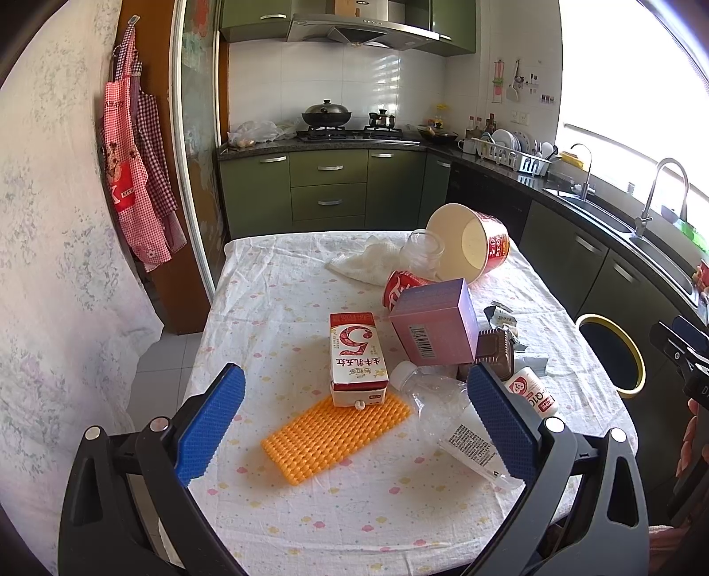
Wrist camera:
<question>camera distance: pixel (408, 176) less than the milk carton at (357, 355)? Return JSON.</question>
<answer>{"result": false}</answer>
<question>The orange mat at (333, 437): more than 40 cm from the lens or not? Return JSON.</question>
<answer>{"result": false}</answer>
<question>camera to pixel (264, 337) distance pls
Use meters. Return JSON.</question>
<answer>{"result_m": 0.336}</answer>
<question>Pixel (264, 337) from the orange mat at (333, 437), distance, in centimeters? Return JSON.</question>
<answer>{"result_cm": 16.8}</answer>
